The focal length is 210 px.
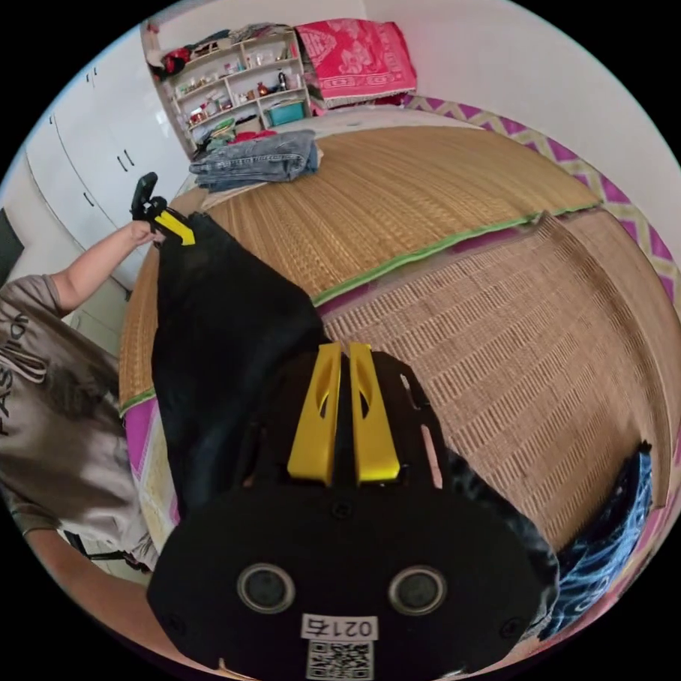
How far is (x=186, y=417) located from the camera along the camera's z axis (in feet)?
0.753

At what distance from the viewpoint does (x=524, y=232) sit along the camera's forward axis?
327 millimetres

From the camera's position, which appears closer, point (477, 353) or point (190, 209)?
point (477, 353)

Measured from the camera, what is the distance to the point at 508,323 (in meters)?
0.249

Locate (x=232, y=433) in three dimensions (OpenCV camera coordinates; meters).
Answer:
(-0.130, 0.109, 0.223)

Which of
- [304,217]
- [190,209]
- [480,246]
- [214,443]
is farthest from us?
[190,209]

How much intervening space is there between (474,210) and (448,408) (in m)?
0.423

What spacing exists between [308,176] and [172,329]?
538mm

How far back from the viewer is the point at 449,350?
0.806 feet

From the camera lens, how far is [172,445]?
21.3 centimetres

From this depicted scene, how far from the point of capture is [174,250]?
416 millimetres

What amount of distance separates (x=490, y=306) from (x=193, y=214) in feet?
2.582

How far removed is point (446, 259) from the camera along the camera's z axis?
0.309 m

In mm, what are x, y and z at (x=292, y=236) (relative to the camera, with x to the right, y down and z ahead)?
(-94, -200, 382)

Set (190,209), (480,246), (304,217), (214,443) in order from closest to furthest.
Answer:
1. (214,443)
2. (480,246)
3. (304,217)
4. (190,209)

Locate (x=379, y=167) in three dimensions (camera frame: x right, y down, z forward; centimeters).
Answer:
(10.5, -49.8, 49.7)

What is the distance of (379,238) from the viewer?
344 mm

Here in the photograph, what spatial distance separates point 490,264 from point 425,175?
35.2cm

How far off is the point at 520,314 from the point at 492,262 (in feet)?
0.352

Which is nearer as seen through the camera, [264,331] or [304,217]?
[264,331]

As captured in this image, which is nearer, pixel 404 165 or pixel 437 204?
pixel 437 204

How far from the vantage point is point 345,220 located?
1.252ft

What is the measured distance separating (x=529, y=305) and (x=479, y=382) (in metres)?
0.171
